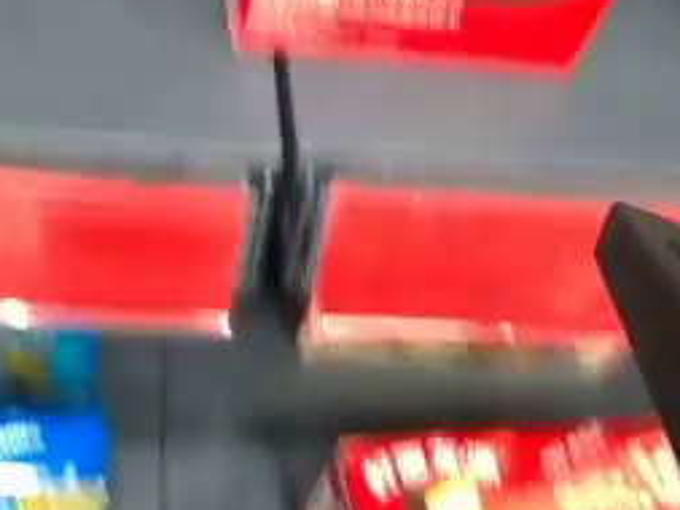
how far away is point (240, 194) from the camera in this shot Answer: Estimated at 0.239 m.
What's the depth to point (151, 213)? Answer: That's 0.239 m.
How far back from the lens is point (522, 124)? Answer: I'd say 0.260 m.
dist point (167, 487) to point (522, 124)? Answer: roughly 0.384 m
Work out which of point (498, 55) and point (167, 487) is closer to the camera. Answer: The nearer one is point (498, 55).
